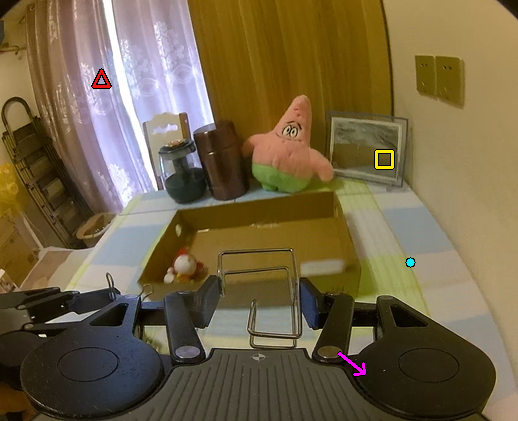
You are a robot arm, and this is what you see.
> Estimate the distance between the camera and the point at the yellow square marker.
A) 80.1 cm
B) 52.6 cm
B
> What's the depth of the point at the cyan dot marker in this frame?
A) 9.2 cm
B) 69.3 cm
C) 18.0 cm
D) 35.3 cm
D
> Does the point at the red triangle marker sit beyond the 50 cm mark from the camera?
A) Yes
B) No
A
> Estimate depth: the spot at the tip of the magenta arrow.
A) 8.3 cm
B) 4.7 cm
B
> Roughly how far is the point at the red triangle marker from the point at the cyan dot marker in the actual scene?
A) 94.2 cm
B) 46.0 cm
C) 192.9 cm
C
